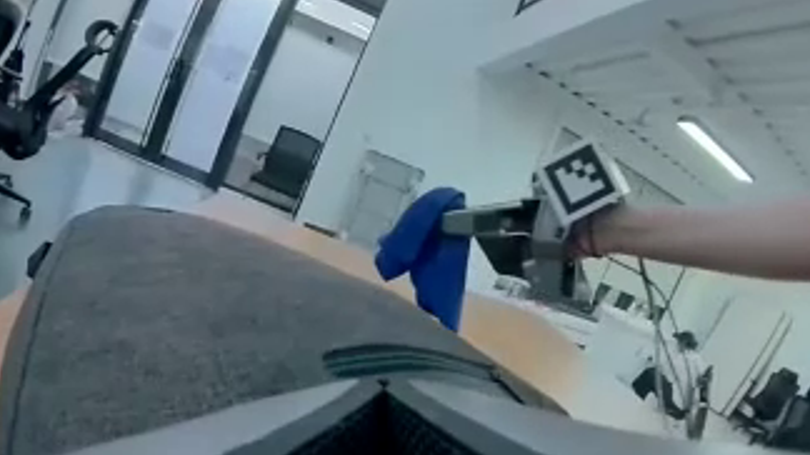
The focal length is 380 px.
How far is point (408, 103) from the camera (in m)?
3.813
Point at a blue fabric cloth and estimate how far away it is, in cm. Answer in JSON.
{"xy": [413, 251], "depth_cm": 42.7}
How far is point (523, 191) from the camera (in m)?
4.122
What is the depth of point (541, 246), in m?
0.344
